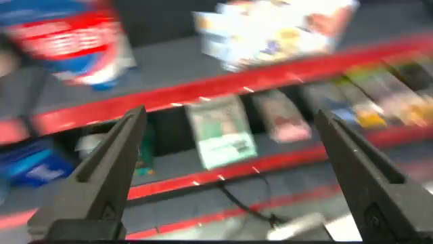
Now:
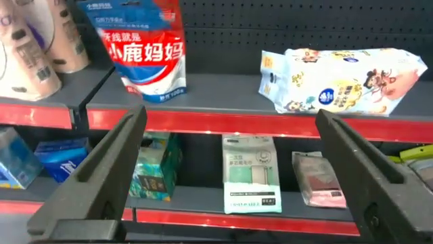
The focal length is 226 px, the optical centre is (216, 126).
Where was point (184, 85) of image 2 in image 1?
[133, 65]
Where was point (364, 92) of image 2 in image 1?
[305, 35]
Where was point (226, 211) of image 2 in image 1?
[207, 167]
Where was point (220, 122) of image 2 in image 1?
[179, 94]
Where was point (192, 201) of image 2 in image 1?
[174, 167]
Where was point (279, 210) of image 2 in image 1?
[255, 154]
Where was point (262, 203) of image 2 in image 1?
[238, 151]
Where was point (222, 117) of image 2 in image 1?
[179, 89]
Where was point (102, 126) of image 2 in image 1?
[60, 127]
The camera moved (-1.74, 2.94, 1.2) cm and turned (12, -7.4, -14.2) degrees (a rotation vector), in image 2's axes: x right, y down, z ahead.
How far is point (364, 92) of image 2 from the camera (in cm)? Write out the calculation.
Match in image 1: (305, 35)
Lens distortion: small
Corrected for the turn = (305, 35) rotated by (-12, 7.4, 14.2) degrees = (349, 110)
Shift in y = 110 - 92 = 18 px
Pixels from centre = 110 - 126 = -16 px
Depth = (focal length * move down - pixels from centre * move ahead) / shift = (226 * 2.94 - (-16) * 1.2) / 18 = (664.44 - (-19.2)) / 18 = 683.64 / 18 = 38.0 cm
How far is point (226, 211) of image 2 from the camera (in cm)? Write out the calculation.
Match in image 1: (207, 167)
Lens distortion: small
Corrected for the turn = (207, 167) rotated by (-12, 7.4, 14.2) degrees = (220, 218)
Shift in y = 218 - 211 = 7 px, too small to triangulate
Estimated depth: about 67.8 cm
